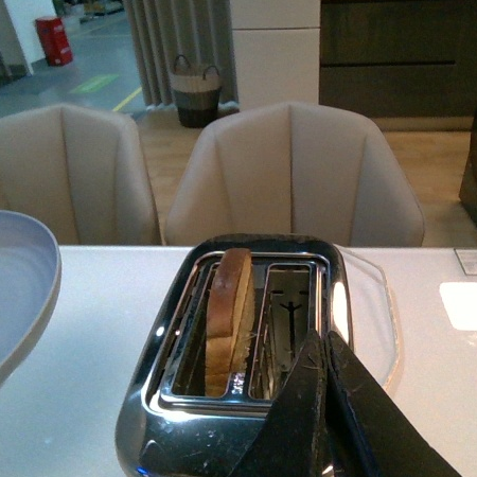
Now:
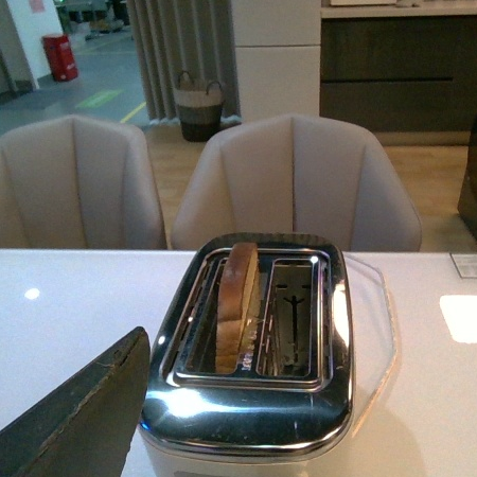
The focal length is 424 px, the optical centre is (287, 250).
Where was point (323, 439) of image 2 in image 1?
[322, 473]
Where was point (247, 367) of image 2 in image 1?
[238, 389]
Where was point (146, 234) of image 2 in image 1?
[139, 228]
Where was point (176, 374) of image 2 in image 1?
[161, 397]
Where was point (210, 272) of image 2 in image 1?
[200, 279]
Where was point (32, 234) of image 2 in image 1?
hidden
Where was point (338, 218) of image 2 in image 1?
[338, 211]
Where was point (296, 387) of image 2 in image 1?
hidden
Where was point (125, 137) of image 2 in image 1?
[116, 127]
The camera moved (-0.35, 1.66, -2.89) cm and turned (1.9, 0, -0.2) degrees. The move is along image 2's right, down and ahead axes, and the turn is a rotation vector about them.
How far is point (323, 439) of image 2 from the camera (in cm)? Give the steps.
Same point in image 1: (322, 473)
Lens distortion: small
Corrected for the turn = (322, 473) rotated by (-1.9, 0, 0.2) degrees = (322, 491)
Shift in y = 491 − 439 = 52 px
Pixels from centre = 491 − 250 = 241 px
Depth = (focal length × move down − pixels from centre × move ahead) ÷ shift = (424 × 1.66 − 241 × (-2.89)) ÷ 52 = (703.84 − (-696.49)) ÷ 52 = 1400.33 ÷ 52 = 26.9 cm
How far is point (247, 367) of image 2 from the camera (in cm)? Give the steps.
Same point in image 1: (238, 389)
Lens distortion: small
Corrected for the turn = (238, 389) rotated by (-1.9, 0, 0.2) degrees = (237, 405)
Shift in y = 405 − 367 = 38 px
Pixels from centre = 405 − 250 = 155 px
Depth = (focal length × move down − pixels from centre × move ahead) ÷ shift = (424 × 1.66 − 155 × (-2.89)) ÷ 38 = (703.84 − (-447.95)) ÷ 38 = 1151.79 ÷ 38 = 30.3 cm
